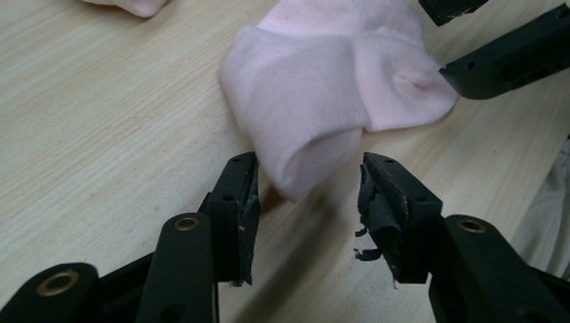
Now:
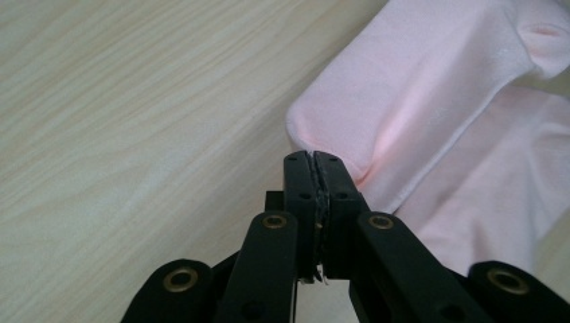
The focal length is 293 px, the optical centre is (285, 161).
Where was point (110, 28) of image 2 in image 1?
out of view
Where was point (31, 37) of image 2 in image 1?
out of view
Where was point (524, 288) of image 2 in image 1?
on the gripper
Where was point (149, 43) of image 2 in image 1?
out of view
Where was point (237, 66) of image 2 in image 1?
out of view
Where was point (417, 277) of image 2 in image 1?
on the gripper
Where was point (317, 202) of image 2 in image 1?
on the gripper
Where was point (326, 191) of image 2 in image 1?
on the gripper
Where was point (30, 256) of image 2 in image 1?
out of view
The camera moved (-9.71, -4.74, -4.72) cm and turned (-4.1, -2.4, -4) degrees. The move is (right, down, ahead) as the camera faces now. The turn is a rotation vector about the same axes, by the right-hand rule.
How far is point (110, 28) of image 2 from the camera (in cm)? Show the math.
Same point in image 1: out of view, so can't triangulate
Depth ≈ 19.3 cm
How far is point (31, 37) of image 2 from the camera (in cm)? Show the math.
Same point in image 1: out of view, so can't triangulate
Depth ≈ 18.6 cm
